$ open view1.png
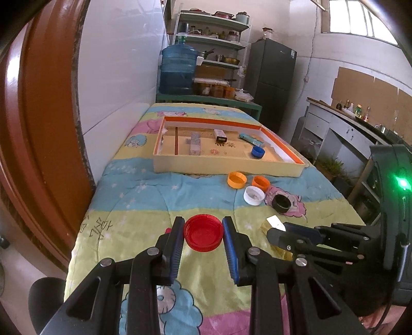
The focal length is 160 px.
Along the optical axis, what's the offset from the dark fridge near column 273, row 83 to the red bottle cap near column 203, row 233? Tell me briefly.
That's about -163.8 cm.
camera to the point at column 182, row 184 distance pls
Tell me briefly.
22.9 cm, roughly.
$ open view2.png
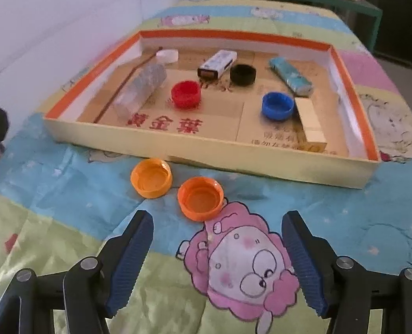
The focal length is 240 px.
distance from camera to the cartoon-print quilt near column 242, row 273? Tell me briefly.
I'd estimate 13.6 cm.
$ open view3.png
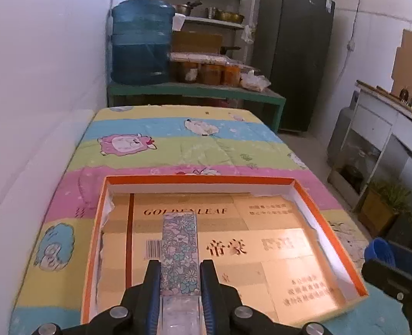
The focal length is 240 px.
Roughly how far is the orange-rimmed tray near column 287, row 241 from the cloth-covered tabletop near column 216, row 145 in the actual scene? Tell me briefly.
27.9 cm
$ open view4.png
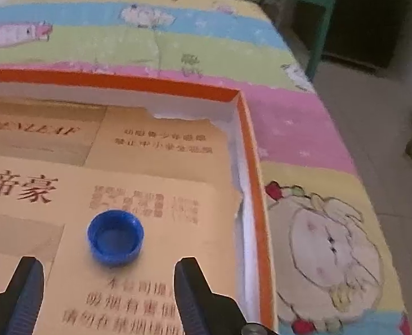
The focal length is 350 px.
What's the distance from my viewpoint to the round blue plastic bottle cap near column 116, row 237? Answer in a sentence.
The round blue plastic bottle cap near column 116, row 237 sits about 18.6 cm away.
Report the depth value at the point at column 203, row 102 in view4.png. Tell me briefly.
Its depth is about 28.9 cm.
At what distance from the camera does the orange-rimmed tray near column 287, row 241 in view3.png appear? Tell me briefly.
28.8 cm from the camera.
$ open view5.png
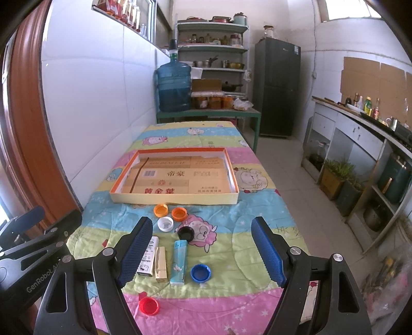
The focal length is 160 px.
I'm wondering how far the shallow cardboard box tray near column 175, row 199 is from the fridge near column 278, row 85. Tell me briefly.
Close to 216.9 cm.
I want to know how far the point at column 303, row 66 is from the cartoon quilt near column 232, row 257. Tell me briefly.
The distance is about 263.0 cm.
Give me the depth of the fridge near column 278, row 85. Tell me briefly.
It's roughly 171.9 cm from the lens.
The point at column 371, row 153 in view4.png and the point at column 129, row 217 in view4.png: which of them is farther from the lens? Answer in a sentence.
The point at column 371, row 153 in view4.png, it's more distant.
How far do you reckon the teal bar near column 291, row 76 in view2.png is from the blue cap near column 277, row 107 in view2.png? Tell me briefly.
Straight line: 5.8 cm.
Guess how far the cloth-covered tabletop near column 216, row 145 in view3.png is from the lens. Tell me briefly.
It's roughly 51.2 cm from the lens.
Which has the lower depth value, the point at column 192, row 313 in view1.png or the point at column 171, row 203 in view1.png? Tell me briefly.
That's the point at column 192, row 313 in view1.png.
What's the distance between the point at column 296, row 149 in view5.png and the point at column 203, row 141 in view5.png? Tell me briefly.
approx 176.6 cm
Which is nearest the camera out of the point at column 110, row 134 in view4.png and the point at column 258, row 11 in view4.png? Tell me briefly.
The point at column 110, row 134 in view4.png sits closer.
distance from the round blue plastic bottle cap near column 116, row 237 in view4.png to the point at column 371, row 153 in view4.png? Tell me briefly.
Best guess: 136.2 cm.
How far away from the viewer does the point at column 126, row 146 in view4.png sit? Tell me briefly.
About 25.3 cm from the camera.
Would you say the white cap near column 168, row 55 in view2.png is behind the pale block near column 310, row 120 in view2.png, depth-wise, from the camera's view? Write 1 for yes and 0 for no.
1
